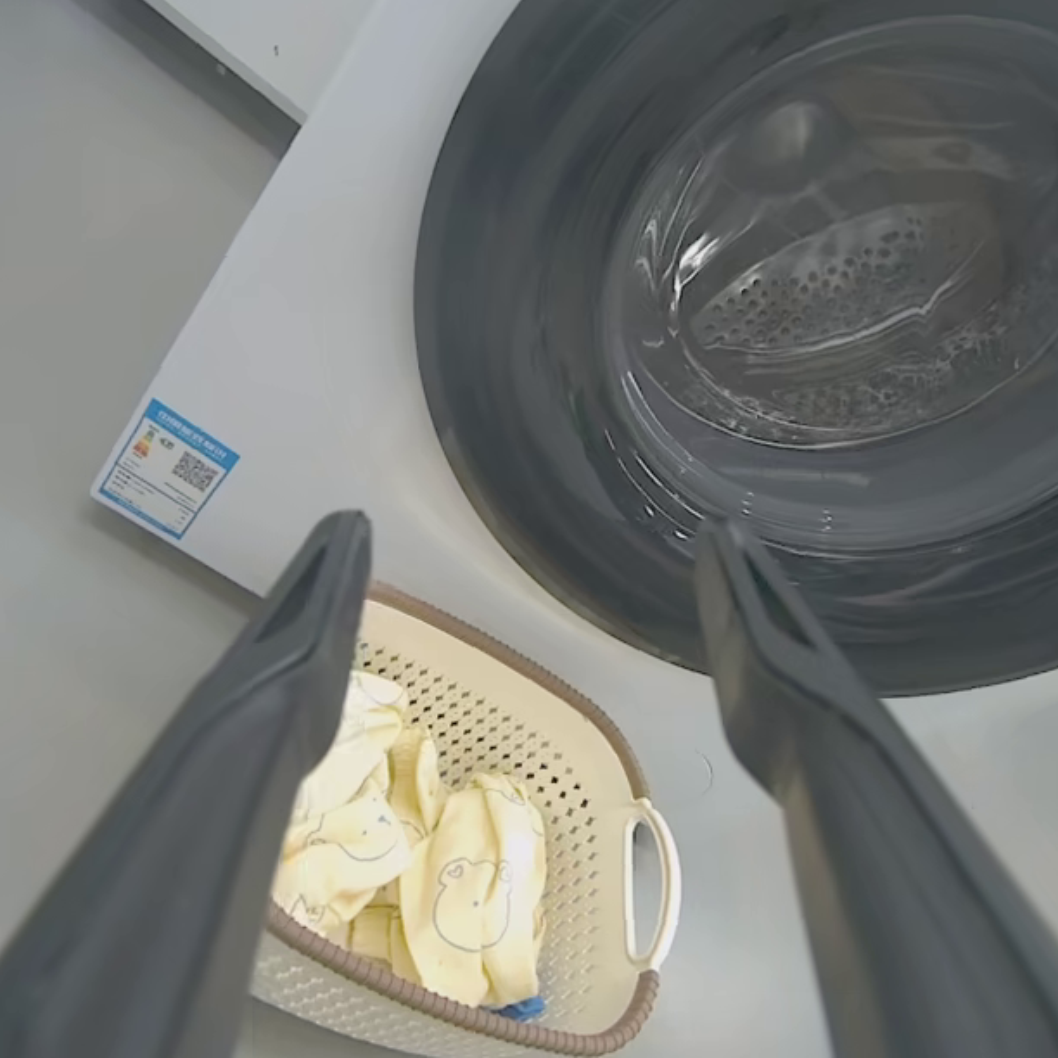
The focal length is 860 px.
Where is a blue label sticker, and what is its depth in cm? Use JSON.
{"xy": [172, 467], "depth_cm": 55.9}
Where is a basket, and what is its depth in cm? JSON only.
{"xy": [509, 723], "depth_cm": 61.3}
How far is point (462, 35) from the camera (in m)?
0.393
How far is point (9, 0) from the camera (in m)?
0.946
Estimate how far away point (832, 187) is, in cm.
45.3
